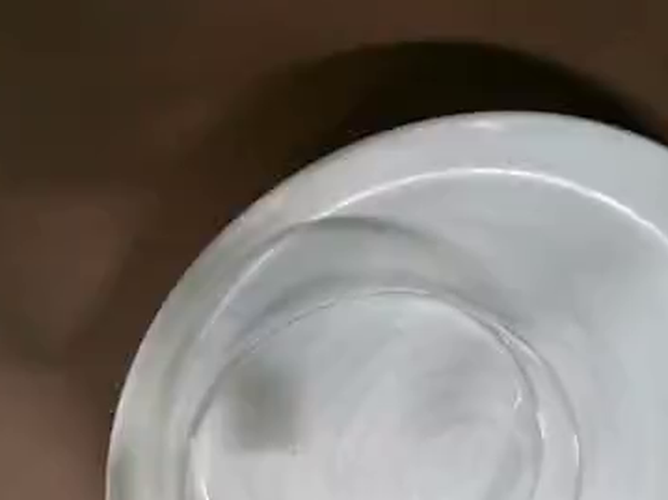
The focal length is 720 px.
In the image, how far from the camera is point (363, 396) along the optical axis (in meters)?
0.18

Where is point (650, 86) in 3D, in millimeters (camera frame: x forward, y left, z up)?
(192, -80, 41)

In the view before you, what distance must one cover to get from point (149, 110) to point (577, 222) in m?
0.11

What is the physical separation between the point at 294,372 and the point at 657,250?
0.320ft

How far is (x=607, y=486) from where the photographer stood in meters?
0.20

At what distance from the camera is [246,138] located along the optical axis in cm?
17.6

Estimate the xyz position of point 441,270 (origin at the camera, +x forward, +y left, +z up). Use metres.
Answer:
(0.184, -0.027, -0.006)

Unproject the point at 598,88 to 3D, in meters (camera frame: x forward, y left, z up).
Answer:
(0.189, -0.066, 0.040)

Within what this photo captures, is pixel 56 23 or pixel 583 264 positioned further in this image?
pixel 583 264

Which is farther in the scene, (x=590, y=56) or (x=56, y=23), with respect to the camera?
(x=590, y=56)

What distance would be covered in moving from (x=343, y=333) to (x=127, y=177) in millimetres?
65

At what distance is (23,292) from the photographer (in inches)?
6.74

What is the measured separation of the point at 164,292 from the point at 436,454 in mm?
83

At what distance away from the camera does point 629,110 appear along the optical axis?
191 mm

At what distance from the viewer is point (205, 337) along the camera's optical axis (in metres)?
0.17

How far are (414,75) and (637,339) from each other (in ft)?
0.30

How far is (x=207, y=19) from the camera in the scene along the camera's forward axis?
0.17 metres

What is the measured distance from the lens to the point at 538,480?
0.642 feet

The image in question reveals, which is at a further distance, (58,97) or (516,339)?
(516,339)

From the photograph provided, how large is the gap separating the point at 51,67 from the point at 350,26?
0.07 metres

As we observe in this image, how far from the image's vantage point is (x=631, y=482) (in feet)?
0.66
